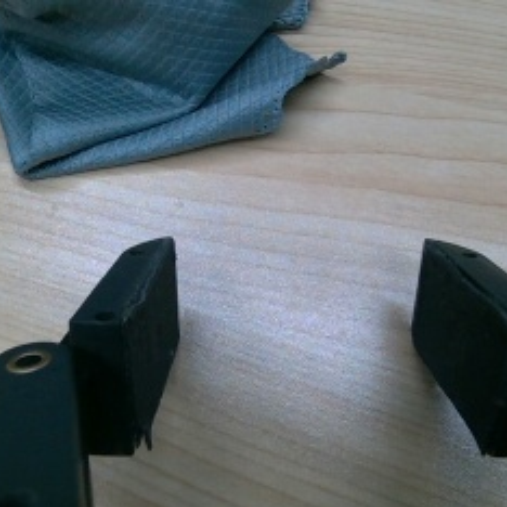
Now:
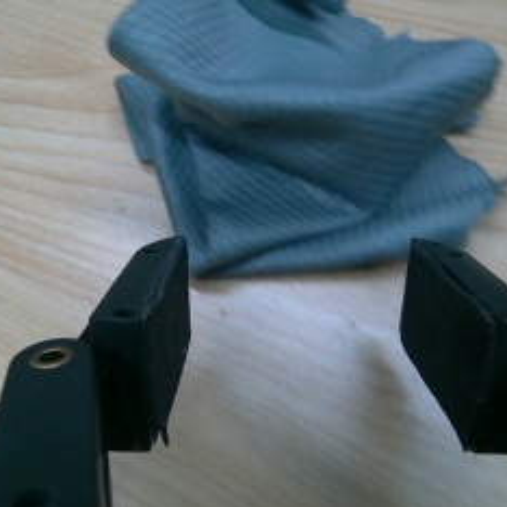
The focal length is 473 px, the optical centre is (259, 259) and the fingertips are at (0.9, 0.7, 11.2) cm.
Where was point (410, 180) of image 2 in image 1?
[235, 71]
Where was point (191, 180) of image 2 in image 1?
[19, 88]
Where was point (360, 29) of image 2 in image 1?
out of view
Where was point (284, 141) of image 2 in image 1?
[102, 38]
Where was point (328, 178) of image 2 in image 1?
[153, 74]
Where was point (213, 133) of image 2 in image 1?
[35, 38]
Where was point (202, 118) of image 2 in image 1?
[16, 20]
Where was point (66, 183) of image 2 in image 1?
out of view
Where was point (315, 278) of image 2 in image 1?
[143, 165]
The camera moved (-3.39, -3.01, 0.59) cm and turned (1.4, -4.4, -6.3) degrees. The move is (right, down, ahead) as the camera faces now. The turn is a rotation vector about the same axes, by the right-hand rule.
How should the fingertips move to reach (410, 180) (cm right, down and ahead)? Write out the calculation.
Same point in image 1: (235, 71)
Lens distortion: small
Corrected for the turn = (235, 71) rotated by (-1.4, 4.4, 6.3) degrees = (291, 85)
Disparity in x = 291 - 410 = -119 px
Pixels from centre = 291 - 259 = 32 px
Depth = (focal length × move right - pixels from centre × move ahead) / disparity = (473 × (-3.39) - 32 × 0.59) / (-119) = (-1603.47 - 18.88) / (-119) = -1622.35 / (-119) = 13.6 cm
Right of the camera = (x - centre x) × depth / focal length = (410 - 259) × 13.6 / 473 = 4.3 cm
Down from the camera = (y - centre y) × depth / focal length = (180 - 259) × 13.6 / 473 = -2.3 cm
From the fingertips = (right, down, depth) - fingertips = (4.3, -2.3, 13.6) - (0.9, 0.7, 11.2) = (3.4, -3.0, 2.4) cm
If I closed now, would that point be between the fingertips? no
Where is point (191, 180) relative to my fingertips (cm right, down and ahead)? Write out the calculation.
Same point in image 1: (19, 88)
Lens distortion: small
Corrected for the turn = (19, 88) rotated by (-1.4, 4.4, 6.3) degrees = (83, 84)
Disparity in x = 83 - 191 = -108 px
Pixels from centre = 83 - 259 = -176 px
Depth = (focal length × move right - pixels from centre × move ahead) / disparity = (473 × (-3.39) - (-176) × 0.59) / (-108) = (-1603.47 - (-103.84)) / (-108) = -1499.63 / (-108) = 13.9 cm
Right of the camera = (x - centre x) × depth / focal length = (191 - 259) × 13.9 / 473 = -2.0 cm
Down from the camera = (y - centre y) × depth / focal length = (180 - 259) × 13.9 / 473 = -2.3 cm
From the fingertips = (right, down, depth) - fingertips = (-2.0, -2.3, 13.9) - (0.9, 0.7, 11.2) = (-2.9, -3.0, 2.7) cm
If I closed now, would that point be between the fingertips? no
